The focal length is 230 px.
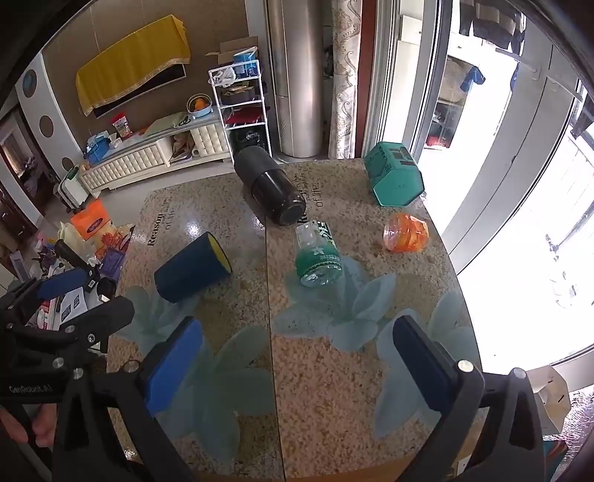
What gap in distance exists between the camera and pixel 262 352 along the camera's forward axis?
0.29 m

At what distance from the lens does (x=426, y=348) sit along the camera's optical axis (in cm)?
7.8

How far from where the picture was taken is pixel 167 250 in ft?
1.27

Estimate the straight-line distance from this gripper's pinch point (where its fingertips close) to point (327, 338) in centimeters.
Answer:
18.9

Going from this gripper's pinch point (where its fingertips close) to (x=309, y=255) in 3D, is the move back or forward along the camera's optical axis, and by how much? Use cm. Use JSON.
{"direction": "forward", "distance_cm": 16.7}

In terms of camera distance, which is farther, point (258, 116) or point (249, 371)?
point (258, 116)

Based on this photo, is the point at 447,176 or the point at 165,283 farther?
the point at 447,176

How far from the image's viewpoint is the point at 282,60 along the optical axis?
1021 mm

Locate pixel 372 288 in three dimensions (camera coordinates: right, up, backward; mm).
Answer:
(111, -55, -330)

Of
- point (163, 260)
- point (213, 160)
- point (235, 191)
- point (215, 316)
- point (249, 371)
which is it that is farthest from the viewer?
point (213, 160)

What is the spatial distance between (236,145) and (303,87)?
0.70 m

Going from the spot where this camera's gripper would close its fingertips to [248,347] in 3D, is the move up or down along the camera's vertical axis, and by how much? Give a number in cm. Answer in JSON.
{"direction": "down", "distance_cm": 9.8}

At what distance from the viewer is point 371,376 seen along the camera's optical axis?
0.859ft

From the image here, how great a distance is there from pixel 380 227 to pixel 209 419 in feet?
1.36

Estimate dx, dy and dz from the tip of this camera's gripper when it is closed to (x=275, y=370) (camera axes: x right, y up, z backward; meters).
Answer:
(-0.032, -0.122, -0.146)

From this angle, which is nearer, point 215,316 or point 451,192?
point 215,316

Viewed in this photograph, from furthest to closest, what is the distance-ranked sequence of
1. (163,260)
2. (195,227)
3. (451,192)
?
(451,192), (195,227), (163,260)

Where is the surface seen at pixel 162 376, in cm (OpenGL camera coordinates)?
(-5.2, -4.8, -6.5)

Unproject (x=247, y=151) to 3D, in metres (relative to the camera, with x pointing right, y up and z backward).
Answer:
(-0.100, 0.195, -0.406)

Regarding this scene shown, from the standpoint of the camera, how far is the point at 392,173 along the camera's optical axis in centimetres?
34.3

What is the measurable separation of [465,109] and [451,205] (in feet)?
2.36

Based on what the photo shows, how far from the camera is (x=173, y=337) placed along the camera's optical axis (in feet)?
0.28

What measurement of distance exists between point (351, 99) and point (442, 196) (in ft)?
3.09

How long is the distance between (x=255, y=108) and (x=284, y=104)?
31.5 centimetres

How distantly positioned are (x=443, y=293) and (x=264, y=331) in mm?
289

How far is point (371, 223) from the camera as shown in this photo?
39.3cm

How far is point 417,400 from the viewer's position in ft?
0.77
